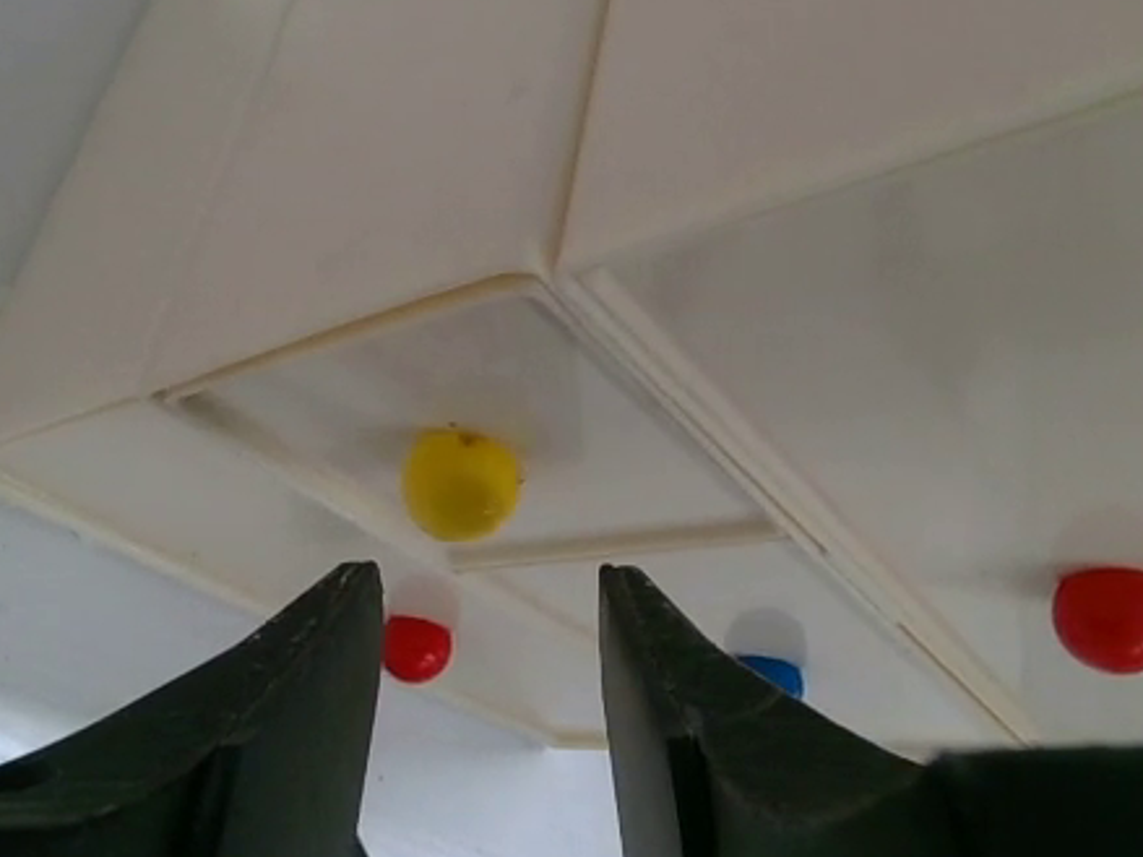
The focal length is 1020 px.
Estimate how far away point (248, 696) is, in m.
0.094
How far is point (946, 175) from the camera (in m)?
0.092
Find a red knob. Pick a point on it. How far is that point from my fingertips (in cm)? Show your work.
Where the fingertips would meet: at (482, 584), depth ≈ 14.9 cm
Red knob: at (1120, 616), depth ≈ 16.1 cm
Ahead = object depth − fingertip depth = 16.1 − 14.9 = 1.2 cm
Right of the fingertips ≈ 10.1 cm
Down from the fingertips ≈ 0.6 cm
Straight-line distance = √(ahead² + right² + down²) = √(1.2² + 10.1² + 0.6²) = 10.2 cm
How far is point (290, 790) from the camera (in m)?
0.095
